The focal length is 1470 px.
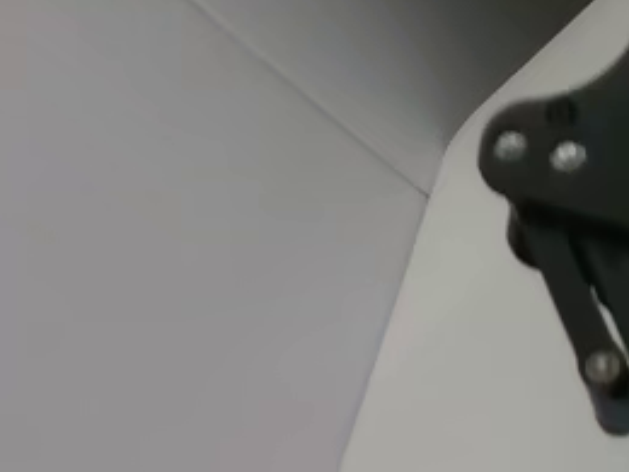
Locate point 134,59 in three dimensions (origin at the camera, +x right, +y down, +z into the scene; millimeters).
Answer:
(-93, -93, 785)

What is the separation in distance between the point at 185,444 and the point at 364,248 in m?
0.203

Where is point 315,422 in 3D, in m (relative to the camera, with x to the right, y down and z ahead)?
(0.001, 0.091, 0.723)

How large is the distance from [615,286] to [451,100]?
774mm

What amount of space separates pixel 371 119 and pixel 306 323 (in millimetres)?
188

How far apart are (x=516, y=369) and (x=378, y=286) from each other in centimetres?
22.1

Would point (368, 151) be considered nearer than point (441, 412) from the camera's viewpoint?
No

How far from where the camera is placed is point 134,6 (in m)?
0.809

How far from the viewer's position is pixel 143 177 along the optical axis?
29.18 inches

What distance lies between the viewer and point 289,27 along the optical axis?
2.946ft

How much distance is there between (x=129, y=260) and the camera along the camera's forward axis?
704mm

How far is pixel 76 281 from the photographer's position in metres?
0.676

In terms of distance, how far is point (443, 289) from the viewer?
760 mm

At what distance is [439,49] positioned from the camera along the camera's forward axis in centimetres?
100.8

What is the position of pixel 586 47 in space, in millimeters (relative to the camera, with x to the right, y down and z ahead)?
(152, -106, 813)

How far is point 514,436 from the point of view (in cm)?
55.9

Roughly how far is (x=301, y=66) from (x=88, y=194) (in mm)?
215

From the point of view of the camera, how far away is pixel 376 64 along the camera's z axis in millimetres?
943
